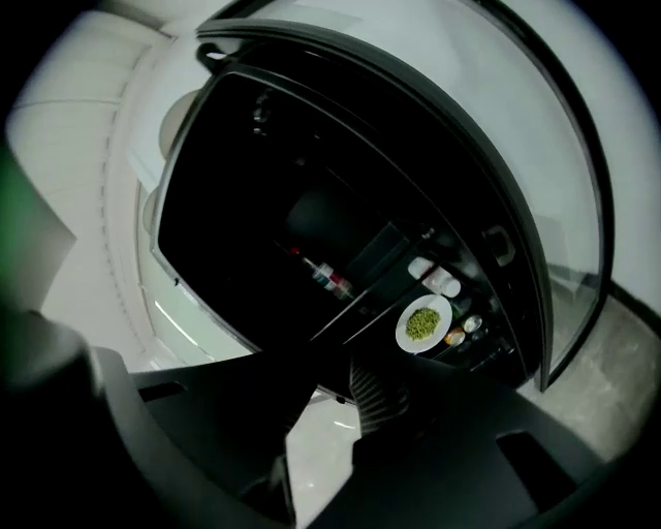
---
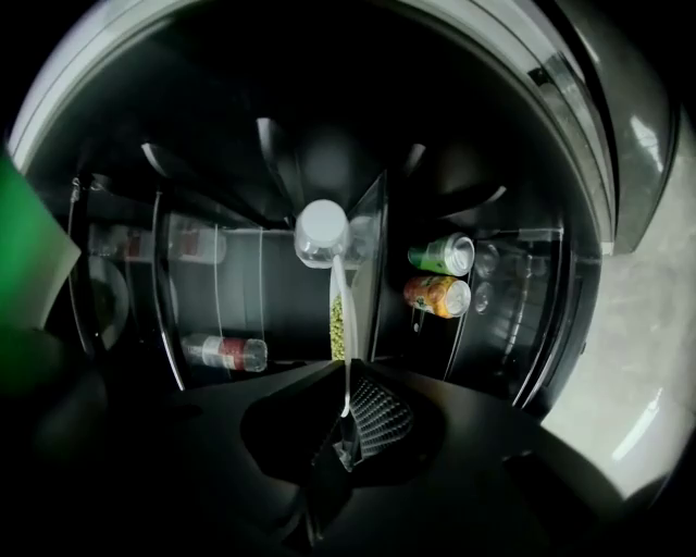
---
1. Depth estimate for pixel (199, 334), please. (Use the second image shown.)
0.260 m or so.
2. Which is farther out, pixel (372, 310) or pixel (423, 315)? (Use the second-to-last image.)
The more distant is pixel (372, 310).
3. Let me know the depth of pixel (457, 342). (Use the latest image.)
Pixel (457, 342) sits about 0.239 m away.
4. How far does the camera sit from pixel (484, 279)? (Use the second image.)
Around 0.224 m.
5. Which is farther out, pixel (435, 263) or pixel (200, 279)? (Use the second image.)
Pixel (200, 279) sits farther back.
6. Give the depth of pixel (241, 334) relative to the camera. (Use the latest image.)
Somewhere near 0.289 m.
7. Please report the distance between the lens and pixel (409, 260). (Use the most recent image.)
0.302 m.
